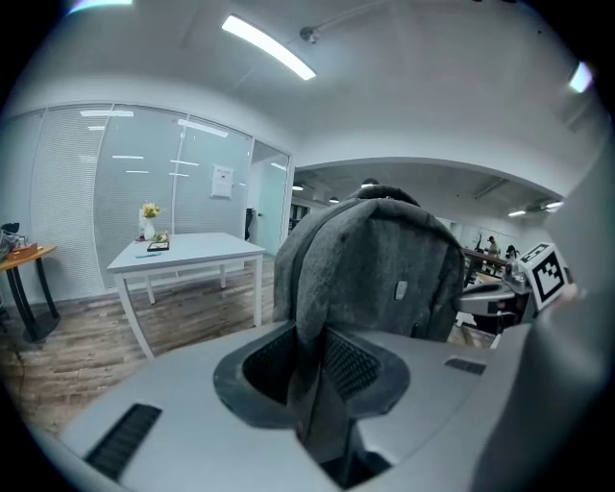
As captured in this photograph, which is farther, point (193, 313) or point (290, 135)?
point (290, 135)

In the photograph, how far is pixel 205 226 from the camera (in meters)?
1.898

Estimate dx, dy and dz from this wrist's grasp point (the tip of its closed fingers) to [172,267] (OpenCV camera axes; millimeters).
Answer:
(-741, 56, 513)

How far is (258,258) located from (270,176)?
2777 mm

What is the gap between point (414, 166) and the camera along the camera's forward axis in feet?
7.649

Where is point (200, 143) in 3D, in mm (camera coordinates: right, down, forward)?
(-1499, -1470, 1511)

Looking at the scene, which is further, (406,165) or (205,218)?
(406,165)

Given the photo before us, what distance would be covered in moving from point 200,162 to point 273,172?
5.697 ft

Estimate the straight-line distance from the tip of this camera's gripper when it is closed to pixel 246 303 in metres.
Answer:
1.762

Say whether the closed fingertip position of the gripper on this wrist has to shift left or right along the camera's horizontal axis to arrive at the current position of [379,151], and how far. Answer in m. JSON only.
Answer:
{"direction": "right", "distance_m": 1.116}

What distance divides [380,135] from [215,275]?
3.461 m

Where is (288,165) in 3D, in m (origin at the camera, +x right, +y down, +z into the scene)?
(-0.382, -1.745, 2.837)

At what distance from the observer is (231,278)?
2.143m

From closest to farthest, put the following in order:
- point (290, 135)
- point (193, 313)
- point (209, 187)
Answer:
point (193, 313) < point (209, 187) < point (290, 135)

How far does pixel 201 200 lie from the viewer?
1767mm

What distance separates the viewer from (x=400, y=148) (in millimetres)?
1674

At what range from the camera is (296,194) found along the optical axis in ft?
18.480

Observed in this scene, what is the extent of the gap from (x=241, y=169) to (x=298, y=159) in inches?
52.93

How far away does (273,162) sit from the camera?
2.864 meters

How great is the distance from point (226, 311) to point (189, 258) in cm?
94.8

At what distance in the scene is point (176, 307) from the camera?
119.1 centimetres

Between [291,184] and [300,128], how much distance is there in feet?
4.406

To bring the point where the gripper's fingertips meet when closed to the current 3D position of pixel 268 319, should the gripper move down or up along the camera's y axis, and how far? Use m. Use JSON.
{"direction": "down", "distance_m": 0.698}

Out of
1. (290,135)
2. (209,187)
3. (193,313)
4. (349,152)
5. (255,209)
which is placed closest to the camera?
(193,313)

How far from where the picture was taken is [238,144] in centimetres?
195.0

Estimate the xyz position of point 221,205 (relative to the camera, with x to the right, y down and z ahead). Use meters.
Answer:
(-1.324, -0.662, 2.023)

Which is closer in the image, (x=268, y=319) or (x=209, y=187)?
(x=268, y=319)
